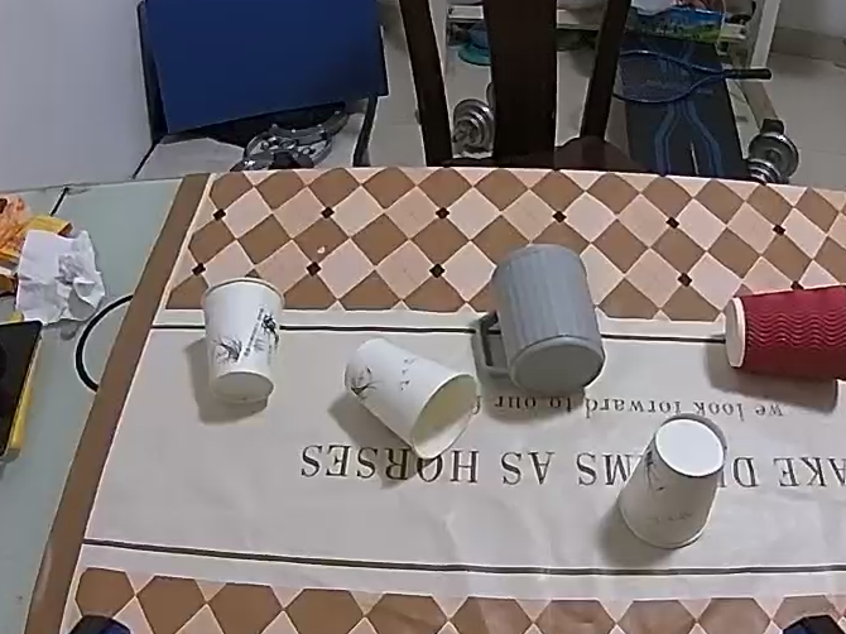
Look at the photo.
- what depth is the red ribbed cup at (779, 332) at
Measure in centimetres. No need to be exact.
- 63 centimetres.
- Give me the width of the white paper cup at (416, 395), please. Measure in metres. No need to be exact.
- 0.06 metres.
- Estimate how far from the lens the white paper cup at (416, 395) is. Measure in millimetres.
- 589 millimetres.
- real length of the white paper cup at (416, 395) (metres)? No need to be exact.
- 0.11 metres.
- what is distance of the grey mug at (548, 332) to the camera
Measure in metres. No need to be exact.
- 0.61 metres.
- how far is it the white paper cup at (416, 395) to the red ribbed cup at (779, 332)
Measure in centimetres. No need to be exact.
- 32 centimetres.
